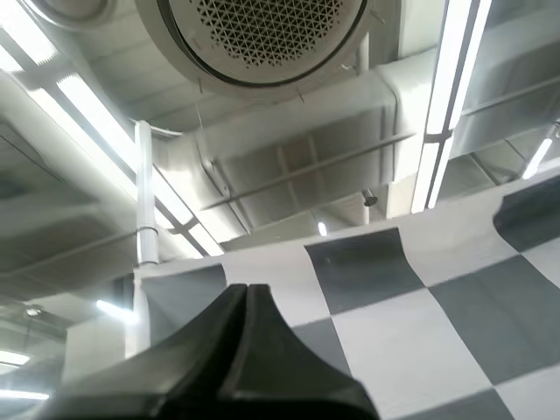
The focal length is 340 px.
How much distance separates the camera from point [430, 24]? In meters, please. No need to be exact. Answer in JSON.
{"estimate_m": 1.85}
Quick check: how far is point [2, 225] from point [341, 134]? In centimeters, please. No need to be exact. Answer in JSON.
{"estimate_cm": 198}
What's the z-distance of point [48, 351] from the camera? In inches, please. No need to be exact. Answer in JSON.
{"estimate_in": 132}
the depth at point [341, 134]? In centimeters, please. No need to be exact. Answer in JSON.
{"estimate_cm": 191}
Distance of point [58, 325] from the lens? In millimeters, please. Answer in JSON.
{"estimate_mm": 3467}
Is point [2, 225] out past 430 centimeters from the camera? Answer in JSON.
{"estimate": false}
